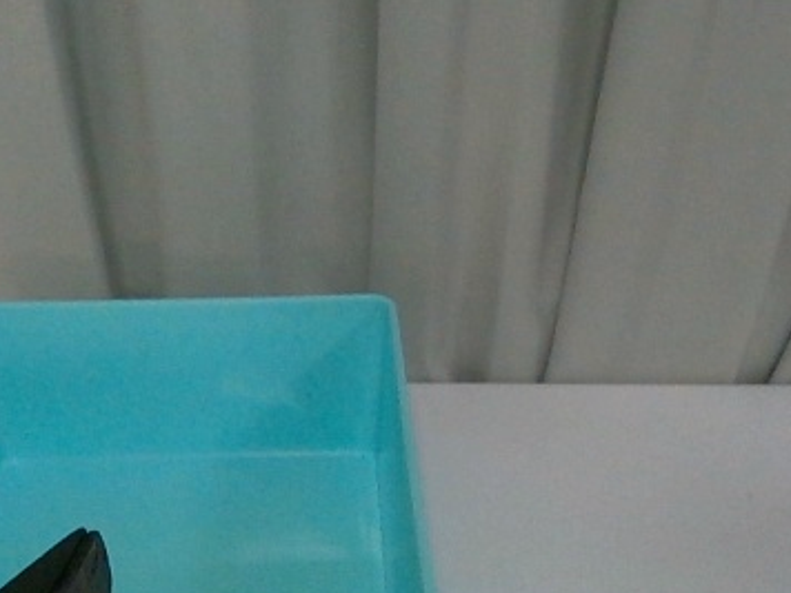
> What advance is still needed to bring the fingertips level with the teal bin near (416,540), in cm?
approximately 15.8 centimetres
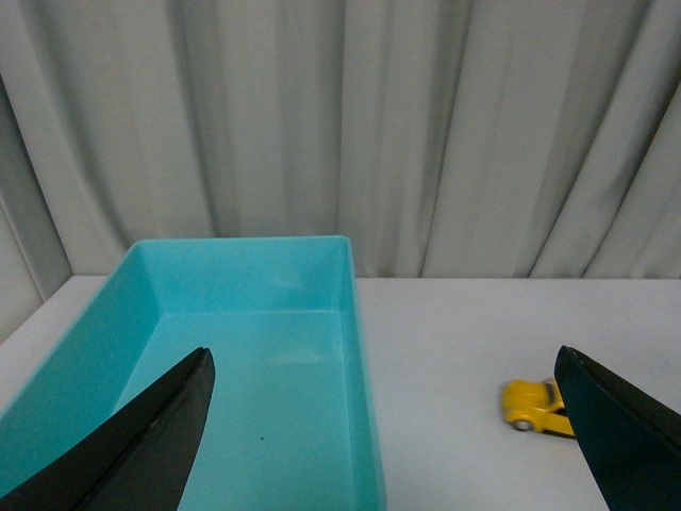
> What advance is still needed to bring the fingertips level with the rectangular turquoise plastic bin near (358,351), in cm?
approximately 17.2 centimetres
